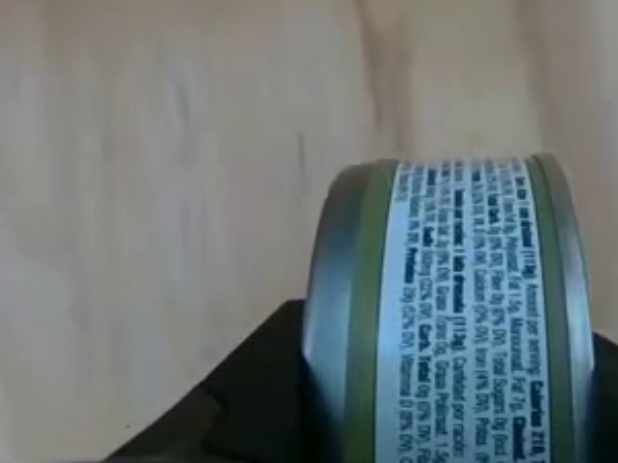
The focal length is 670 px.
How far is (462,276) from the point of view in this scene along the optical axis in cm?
8.0

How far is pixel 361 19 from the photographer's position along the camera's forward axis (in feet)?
0.643

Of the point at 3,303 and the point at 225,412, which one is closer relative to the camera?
the point at 225,412

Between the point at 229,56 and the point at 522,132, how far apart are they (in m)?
0.089

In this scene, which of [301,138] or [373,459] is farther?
[301,138]

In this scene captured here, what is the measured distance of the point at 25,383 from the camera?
194mm

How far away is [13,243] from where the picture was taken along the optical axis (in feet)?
0.646

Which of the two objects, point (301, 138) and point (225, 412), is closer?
point (225, 412)

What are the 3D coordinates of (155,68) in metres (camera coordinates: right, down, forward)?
(-0.045, -0.048, 0.199)

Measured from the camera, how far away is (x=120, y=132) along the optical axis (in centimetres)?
19.8

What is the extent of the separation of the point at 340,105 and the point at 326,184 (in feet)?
0.077

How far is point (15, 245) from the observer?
7.75 inches

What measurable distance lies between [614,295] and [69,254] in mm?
156

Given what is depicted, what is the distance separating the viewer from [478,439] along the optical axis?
2.83 inches

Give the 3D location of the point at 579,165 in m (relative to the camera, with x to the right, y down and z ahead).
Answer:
(0.079, -0.019, 0.189)

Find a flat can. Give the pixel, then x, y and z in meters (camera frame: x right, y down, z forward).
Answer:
(454, 373), at (0.016, 0.016, 0.074)

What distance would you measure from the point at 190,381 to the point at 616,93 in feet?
0.489

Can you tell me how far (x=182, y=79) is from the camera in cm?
19.8
